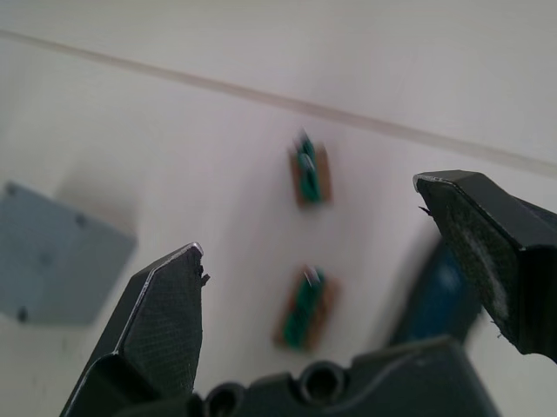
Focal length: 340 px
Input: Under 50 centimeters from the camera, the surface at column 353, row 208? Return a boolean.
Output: True
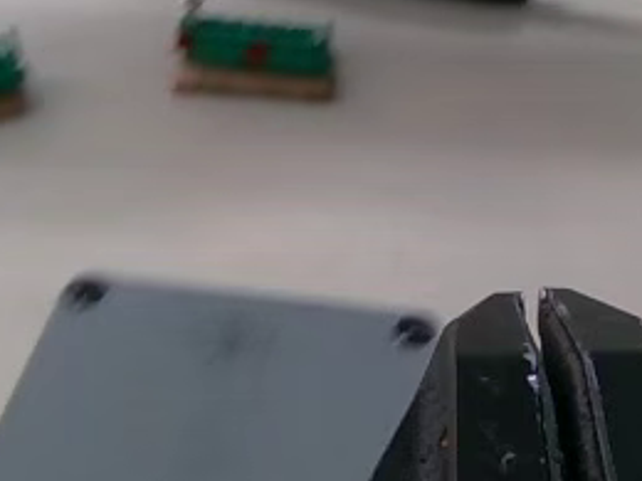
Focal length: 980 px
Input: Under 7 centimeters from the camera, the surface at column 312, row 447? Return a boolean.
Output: False
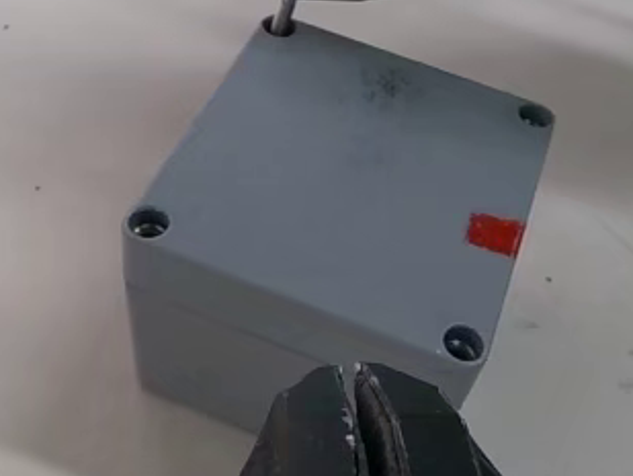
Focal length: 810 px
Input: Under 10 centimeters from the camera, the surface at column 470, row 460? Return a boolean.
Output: True
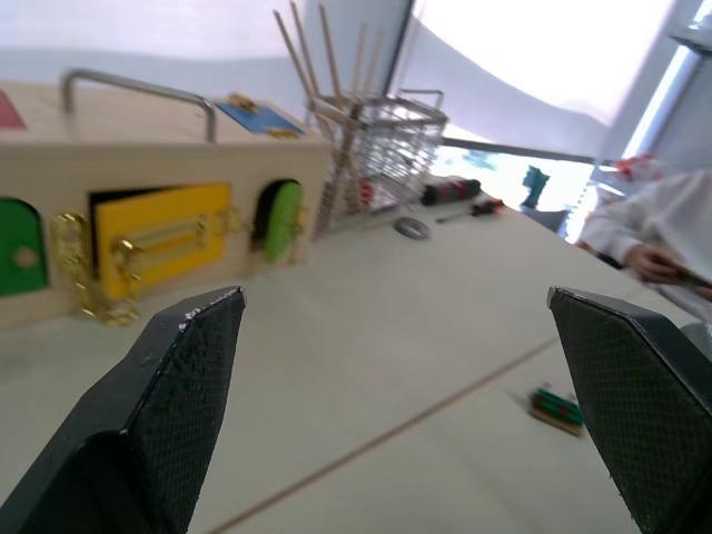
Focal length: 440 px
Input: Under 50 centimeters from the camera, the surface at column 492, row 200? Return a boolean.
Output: False
